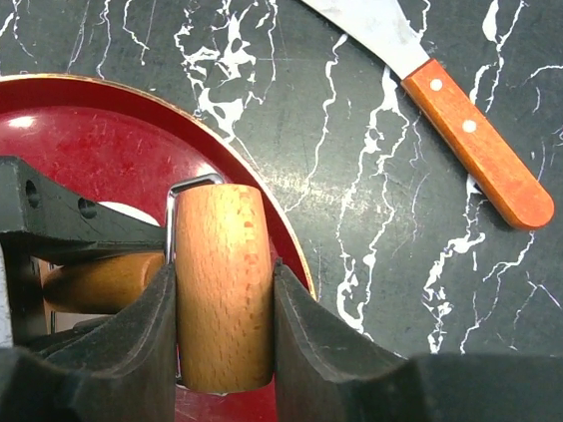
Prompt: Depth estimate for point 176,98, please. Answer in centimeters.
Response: Looks like 26.0 cm.

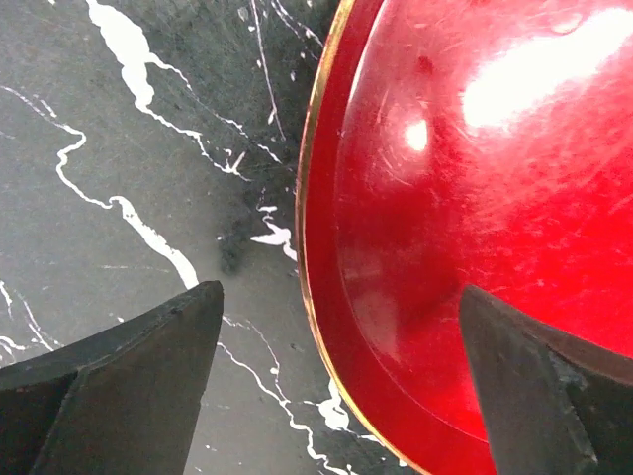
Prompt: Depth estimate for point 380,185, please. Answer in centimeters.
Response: Looks like 13.5 cm.

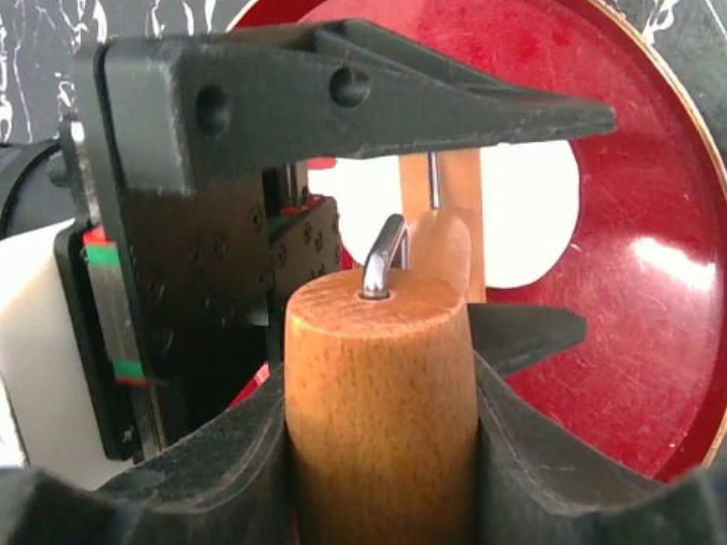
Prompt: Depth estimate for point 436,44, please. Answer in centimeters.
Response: Looks like 27.8 cm.

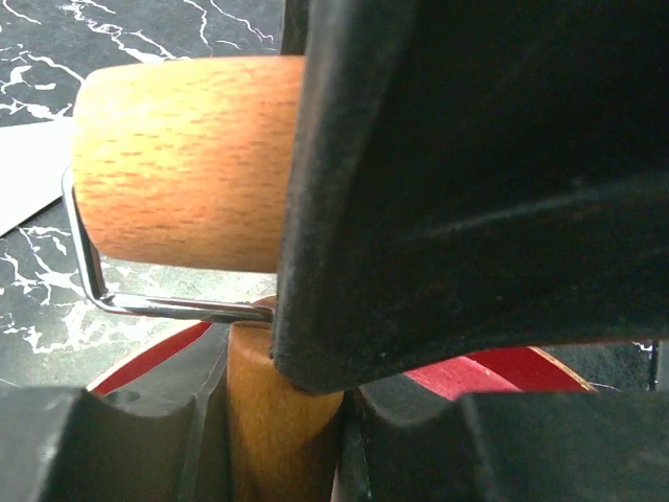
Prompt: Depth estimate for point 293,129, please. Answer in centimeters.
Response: Looks like 5.6 cm.

